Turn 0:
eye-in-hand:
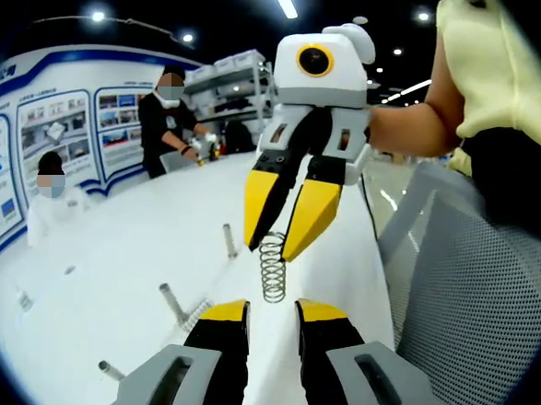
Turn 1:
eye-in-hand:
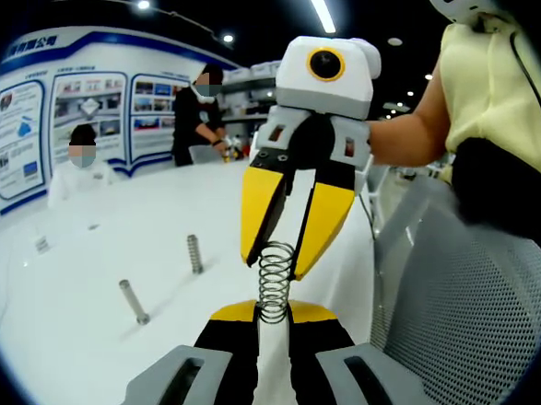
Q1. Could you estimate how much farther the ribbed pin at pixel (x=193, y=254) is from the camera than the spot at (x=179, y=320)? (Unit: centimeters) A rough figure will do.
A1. 7 cm.

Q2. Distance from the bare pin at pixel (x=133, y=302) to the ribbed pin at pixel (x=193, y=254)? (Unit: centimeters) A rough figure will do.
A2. 11 cm.

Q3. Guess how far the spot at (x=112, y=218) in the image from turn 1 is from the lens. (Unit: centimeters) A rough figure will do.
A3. 40 cm.

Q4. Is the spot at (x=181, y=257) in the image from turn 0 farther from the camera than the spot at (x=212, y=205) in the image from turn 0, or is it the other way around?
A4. The spot at (x=212, y=205) in the image from turn 0.

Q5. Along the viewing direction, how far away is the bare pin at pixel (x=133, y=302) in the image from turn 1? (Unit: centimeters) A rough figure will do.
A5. 14 cm.

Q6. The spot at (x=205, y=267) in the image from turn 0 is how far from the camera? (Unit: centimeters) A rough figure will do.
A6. 29 cm.

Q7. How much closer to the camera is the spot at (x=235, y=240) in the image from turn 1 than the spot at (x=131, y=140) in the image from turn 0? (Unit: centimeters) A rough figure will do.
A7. 152 cm.

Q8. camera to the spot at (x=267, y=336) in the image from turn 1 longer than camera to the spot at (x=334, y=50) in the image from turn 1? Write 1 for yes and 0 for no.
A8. 1

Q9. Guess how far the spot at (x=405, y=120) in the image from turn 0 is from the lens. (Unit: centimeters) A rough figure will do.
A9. 22 cm.

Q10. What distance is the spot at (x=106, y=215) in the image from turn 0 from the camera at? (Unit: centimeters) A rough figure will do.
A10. 56 cm.

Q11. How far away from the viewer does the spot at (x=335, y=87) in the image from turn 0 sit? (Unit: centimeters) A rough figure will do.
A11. 13 cm.

